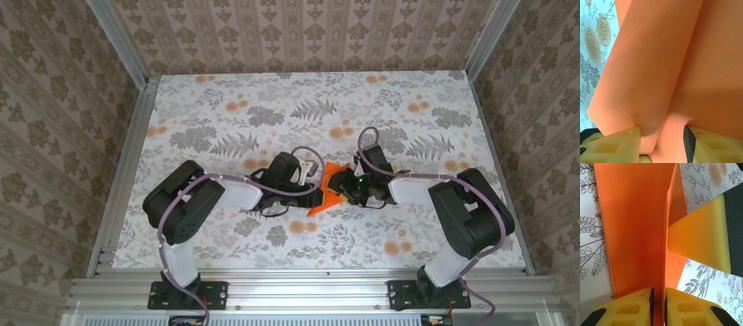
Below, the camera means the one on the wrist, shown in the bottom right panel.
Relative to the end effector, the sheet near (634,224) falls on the left.
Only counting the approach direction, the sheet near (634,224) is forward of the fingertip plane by 2.4 cm.
